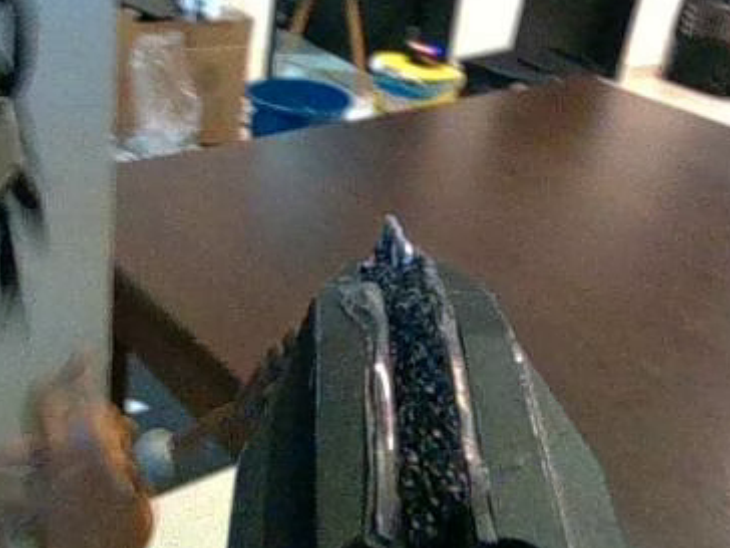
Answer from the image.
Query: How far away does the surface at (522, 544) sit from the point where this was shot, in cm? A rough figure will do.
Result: 7 cm
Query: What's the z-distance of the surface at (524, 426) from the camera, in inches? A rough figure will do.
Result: 3 in
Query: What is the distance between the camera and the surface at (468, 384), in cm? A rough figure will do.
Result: 8 cm
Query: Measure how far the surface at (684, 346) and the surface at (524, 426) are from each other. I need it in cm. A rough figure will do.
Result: 38 cm
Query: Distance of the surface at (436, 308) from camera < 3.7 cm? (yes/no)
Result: no
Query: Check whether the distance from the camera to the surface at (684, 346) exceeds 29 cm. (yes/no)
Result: yes
